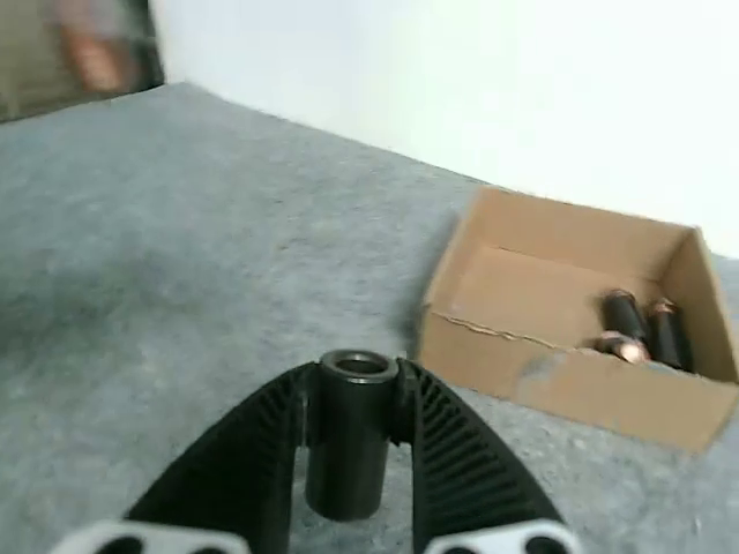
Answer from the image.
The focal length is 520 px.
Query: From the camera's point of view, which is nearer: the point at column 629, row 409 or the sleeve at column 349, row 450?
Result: The sleeve at column 349, row 450.
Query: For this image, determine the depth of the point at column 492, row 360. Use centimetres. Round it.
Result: 27 cm.
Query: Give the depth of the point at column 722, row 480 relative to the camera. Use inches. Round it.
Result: 10 in.
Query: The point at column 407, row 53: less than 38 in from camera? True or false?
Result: True.
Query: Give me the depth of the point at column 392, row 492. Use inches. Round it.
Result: 9 in.
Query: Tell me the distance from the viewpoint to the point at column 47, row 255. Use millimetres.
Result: 367 mm.
